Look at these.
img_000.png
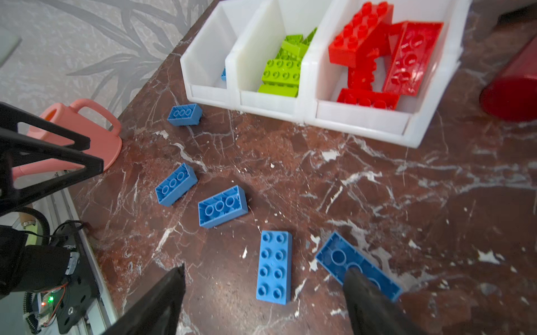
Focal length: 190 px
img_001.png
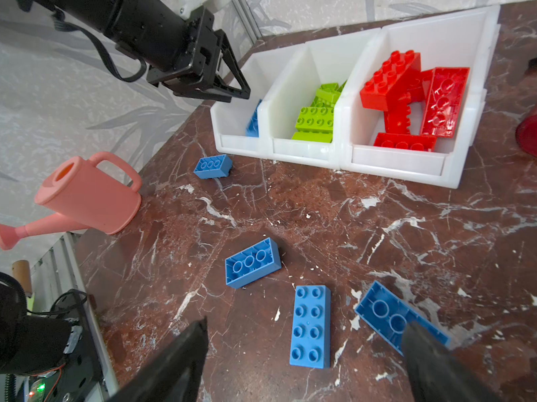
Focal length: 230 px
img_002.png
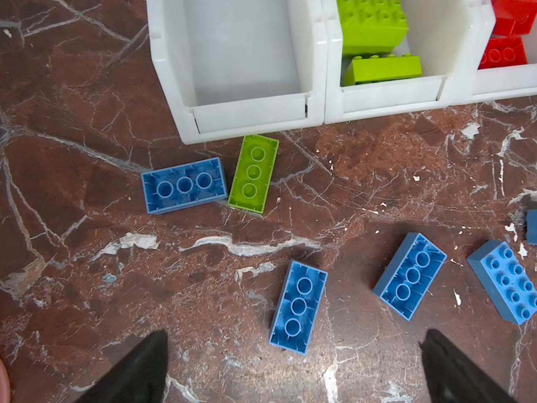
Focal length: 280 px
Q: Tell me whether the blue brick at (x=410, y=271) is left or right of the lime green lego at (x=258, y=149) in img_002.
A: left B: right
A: B
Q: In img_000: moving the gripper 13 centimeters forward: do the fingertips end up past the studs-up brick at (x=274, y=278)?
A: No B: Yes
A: B
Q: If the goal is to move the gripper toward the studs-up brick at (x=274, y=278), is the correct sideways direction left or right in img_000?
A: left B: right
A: B
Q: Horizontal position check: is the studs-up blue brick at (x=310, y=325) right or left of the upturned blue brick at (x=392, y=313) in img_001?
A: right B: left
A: B
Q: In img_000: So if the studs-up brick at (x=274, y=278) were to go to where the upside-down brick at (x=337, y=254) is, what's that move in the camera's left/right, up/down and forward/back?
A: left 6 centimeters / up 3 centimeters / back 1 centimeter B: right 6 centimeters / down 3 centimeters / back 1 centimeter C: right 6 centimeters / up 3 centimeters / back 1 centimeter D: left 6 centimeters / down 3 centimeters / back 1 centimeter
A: C
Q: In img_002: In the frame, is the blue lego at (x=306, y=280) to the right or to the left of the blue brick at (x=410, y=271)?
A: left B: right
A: A
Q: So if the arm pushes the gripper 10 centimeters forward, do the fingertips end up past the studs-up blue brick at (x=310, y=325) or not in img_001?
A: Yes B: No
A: A
